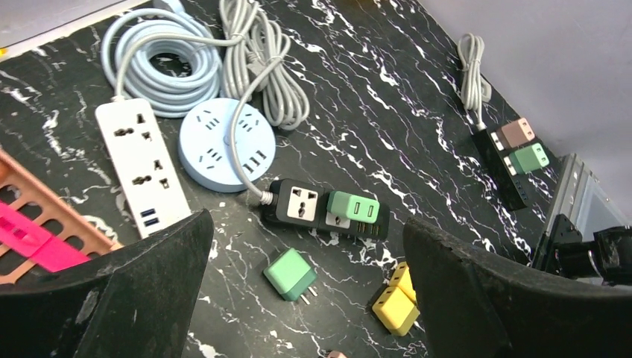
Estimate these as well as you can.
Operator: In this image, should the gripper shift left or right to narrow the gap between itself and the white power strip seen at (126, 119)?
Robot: left
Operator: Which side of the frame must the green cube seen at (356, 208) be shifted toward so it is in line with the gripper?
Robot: left
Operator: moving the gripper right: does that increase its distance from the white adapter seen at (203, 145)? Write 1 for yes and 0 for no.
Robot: 1
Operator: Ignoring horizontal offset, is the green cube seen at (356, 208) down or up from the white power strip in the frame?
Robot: down
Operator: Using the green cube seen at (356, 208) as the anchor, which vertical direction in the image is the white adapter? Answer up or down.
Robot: up
